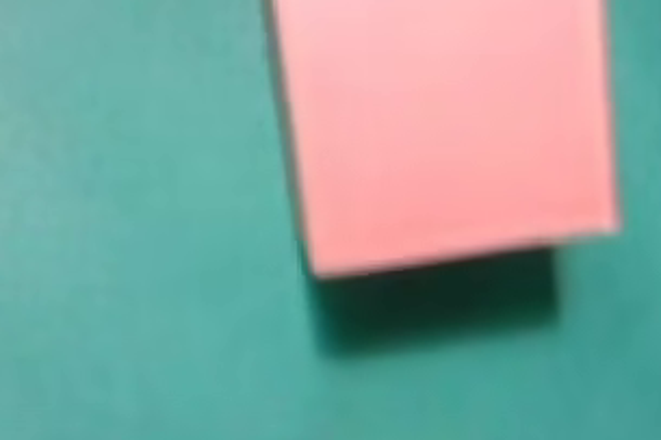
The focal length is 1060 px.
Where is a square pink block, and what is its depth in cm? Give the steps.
Position in the image: (438, 46)
Edges: (289, 110), (608, 76)
Size in the image = √((608 − 289)² + (110 − 76)²) = 321 px
Actual size ≈ 3.0 cm
Depth = focal length × actual size / size in the image = 1060 × 3.0 / 321 = 9.9 cm
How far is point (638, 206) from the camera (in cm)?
13.3
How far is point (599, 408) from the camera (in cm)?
13.9
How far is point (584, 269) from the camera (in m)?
0.134
